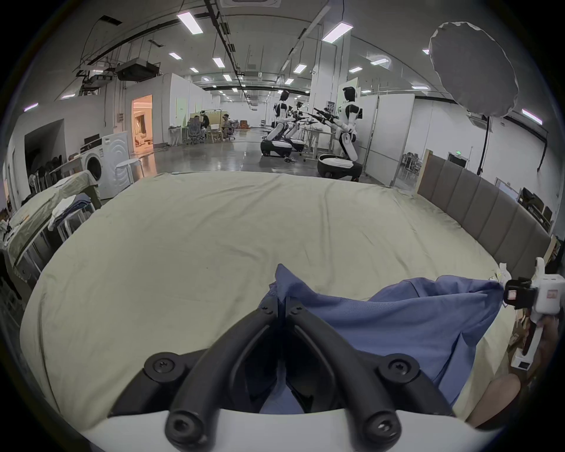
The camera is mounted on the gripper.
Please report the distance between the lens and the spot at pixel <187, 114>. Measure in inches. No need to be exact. about 225 in
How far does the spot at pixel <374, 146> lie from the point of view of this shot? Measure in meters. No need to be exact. about 2.81 m
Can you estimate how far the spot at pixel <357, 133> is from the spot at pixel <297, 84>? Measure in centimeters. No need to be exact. about 547 cm
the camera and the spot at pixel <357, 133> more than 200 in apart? nope
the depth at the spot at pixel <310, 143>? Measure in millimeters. about 4136 mm
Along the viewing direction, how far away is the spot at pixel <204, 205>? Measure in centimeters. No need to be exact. about 51 cm
